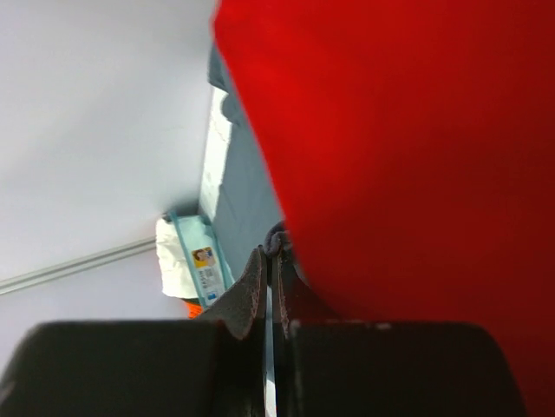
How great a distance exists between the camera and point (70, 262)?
2.898ft

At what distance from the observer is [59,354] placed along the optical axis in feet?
0.105

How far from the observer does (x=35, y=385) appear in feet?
0.099

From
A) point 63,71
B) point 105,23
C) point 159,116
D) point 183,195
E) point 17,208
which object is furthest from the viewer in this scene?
point 183,195

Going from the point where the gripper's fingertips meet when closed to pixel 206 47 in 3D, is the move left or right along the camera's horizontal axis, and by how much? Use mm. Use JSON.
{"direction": "left", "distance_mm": 91}

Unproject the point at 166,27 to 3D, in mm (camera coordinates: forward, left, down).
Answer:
(401, 130, -217)

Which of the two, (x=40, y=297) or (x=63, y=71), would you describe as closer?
(x=63, y=71)

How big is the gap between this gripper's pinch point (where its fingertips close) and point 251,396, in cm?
8.9

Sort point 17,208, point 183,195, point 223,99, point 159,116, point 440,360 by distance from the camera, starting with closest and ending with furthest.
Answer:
point 440,360 < point 223,99 < point 159,116 < point 17,208 < point 183,195

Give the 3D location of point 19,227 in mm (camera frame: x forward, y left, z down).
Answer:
(644, 493, 34)

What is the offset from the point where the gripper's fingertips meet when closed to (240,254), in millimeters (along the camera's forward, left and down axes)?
(495, 65, 66)

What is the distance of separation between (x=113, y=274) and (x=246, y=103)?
36.56 inches

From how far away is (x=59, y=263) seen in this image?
0.859 m

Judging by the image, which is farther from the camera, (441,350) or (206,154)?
(206,154)

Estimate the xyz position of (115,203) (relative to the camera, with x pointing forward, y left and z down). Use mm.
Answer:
(717, 340, -12)

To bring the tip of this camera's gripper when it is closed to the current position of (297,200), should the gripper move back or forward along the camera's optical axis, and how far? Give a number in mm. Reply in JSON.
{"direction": "back", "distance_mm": 31}

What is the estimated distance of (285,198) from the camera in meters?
0.121

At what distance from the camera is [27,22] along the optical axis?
335mm

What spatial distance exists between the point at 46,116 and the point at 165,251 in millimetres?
499

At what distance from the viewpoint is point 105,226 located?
784 mm

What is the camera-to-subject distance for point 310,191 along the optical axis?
0.113m

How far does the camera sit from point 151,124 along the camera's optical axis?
542 millimetres

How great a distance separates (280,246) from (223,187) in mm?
499

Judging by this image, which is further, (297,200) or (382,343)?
(297,200)

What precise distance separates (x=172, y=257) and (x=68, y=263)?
272 millimetres

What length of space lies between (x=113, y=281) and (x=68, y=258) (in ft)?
0.418

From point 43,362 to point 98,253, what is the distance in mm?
987
